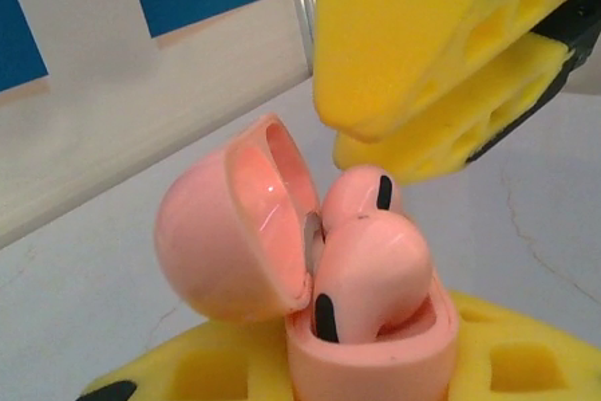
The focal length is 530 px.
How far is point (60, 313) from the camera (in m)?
0.38
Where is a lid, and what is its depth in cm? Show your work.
Position in the image: (236, 216)
Endpoints: (201, 160), (290, 312)
Size in the image = √((290 - 201)² + (312 - 160)²) = 176 px
True size ≈ 2.0 cm
Distance from the camera = focal length × true size / size in the image = 530 × 2.0 / 176 = 6.0 cm
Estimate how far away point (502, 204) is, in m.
0.42
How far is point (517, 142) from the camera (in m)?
0.51
